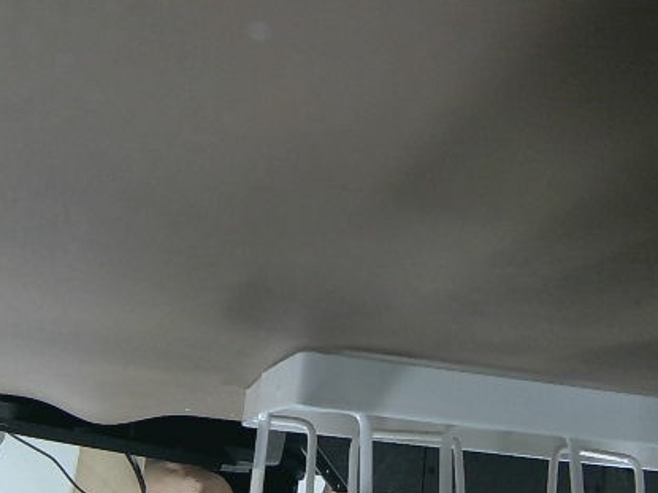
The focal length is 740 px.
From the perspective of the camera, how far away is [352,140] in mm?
68

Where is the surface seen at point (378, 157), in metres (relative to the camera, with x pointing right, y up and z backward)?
(0.005, 0.008, -0.071)

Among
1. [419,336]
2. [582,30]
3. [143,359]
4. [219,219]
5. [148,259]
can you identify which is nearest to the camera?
[582,30]

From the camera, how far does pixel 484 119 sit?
0.062 metres

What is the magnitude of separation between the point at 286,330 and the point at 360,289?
0.048 m

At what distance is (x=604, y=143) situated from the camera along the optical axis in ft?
0.207

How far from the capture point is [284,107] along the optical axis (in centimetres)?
6.3

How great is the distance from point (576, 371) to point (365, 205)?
116 millimetres

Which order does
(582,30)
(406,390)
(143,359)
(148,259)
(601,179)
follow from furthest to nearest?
(143,359)
(406,390)
(148,259)
(601,179)
(582,30)

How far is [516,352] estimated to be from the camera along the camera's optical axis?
6.41 inches

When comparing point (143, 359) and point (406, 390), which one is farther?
point (143, 359)

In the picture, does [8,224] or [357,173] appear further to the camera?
[8,224]

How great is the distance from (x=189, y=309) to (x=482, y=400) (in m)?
0.081

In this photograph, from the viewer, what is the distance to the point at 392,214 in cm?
8.6

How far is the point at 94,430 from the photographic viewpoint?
1.786 ft

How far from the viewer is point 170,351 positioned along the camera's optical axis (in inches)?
8.46

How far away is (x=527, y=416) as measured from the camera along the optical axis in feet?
0.620

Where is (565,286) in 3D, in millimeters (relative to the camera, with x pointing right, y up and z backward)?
(34, -6, -106)

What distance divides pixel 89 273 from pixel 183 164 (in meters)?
0.060

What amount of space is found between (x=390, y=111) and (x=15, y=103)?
0.034 meters

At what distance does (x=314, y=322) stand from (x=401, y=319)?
0.066ft

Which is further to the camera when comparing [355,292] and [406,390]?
[406,390]

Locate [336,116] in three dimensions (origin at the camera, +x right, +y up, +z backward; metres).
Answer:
(0.001, 0.011, -0.064)
